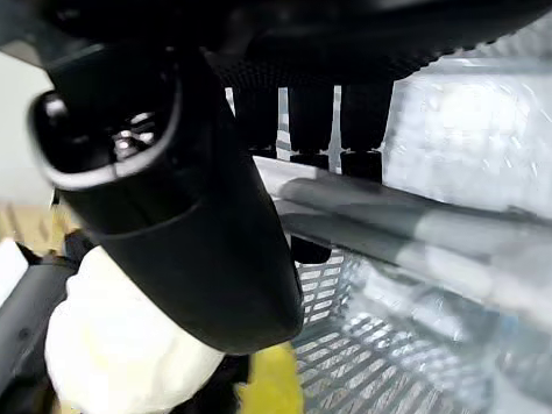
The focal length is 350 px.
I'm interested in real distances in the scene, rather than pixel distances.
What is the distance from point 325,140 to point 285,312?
0.233 feet

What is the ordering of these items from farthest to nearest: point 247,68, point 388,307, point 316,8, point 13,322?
point 388,307 → point 13,322 → point 247,68 → point 316,8

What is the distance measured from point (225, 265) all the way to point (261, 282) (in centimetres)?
1.0

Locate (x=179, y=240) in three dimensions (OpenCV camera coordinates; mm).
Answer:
(-17, 6, 61)

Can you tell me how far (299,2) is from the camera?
0.162 ft

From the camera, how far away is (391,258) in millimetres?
95

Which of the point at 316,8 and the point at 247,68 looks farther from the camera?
the point at 247,68

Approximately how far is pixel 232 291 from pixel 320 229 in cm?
4.6

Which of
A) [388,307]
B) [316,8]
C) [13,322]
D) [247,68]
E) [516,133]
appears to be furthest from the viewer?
[388,307]

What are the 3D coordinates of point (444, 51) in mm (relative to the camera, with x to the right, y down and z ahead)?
(31, -29, 64)

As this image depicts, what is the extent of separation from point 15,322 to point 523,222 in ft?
0.605

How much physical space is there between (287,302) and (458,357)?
0.289 m

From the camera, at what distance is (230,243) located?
6.4 centimetres

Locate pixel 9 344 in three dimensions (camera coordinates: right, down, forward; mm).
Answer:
(-112, 58, 149)

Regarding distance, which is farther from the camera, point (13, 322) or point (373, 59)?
point (13, 322)

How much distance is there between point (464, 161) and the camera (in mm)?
290

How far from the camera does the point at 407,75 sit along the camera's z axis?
8.1 centimetres

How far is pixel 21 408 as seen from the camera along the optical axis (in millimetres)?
152

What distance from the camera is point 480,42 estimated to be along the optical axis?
61 mm

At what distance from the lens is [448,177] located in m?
0.299

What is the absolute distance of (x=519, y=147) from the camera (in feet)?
0.855

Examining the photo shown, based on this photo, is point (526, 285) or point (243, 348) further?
point (243, 348)
